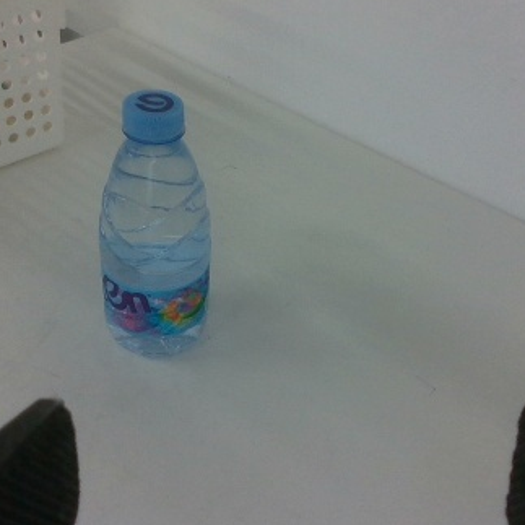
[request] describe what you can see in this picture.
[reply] a small clear plastic bottle with a blue cap and a colourful label stands on a pale, flat surface. part of a white container with holes shows at the top left, and there's a plain light wall behind. dark gripper fingers poke in at the lower left and right edges.
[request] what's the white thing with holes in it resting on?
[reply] the pale flat surface
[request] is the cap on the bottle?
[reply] yes, the cap is on the bottle.
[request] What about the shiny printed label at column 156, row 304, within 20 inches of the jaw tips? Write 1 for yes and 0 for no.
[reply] 1
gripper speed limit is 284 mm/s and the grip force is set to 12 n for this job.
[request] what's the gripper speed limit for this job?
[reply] the gripper speed limit is 284 mm/s.
